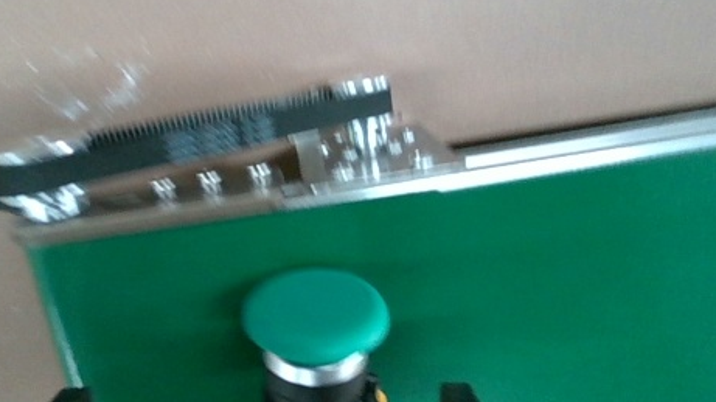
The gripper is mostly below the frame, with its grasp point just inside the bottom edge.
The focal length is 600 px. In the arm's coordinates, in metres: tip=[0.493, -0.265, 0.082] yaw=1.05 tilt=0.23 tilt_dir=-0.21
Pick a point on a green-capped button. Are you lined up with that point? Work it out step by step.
Green-capped button: pixel (316, 317)
Where the gripper would land: (269, 370)
Gap right in the picture ≈ 0.014 m
Gap up in the picture ≈ 0.015 m
Picture right, in the arm's axes = (cos(yaw), sin(yaw)) = (cos(1.05), sin(1.05)) = (0.498, 0.867)
Picture up, in the arm's axes = (-sin(yaw), cos(yaw)) = (-0.867, 0.498)
Move = gap right × picture right + gap up × picture up = 0.014 × (0.498, 0.867) + 0.015 × (-0.867, 0.498) = (-0.006, 0.020) m
Target = tip + move = (0.493, -0.265) + (-0.006, 0.020) = (0.487, -0.245) m
Distance to move = √((-0.006)² + 0.020²) = 0.021 m
Lined up (within 0.02 m)? 0.021 ≥ 0.02, so no
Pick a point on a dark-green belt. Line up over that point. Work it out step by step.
Dark-green belt: pixel (614, 306)
Where the gripper would land: (269, 370)
Gap right in the picture ≈ 0.111 m
Gap up in the picture ≈ 0.007 m
Picture right, in the arm's axes = (cos(yaw), sin(yaw)) = (cos(1.05), sin(1.05)) = (0.498, 0.867)
Picture up, in the arm's axes = (-sin(yaw), cos(yaw)) = (-0.867, 0.498)
Move = gap right × picture right + gap up × picture up = 0.111 × (0.498, 0.867) + 0.007 × (-0.867, 0.498) = (0.049, 0.100) m
Target = tip + move = (0.493, -0.265) + (0.049, 0.100) = (0.542, -0.165) m
Distance to move = √(0.049² + 0.100²) = 0.111 m
Lined up to begin with (within 0.02 m)? 0.111 ≥ 0.02, so no
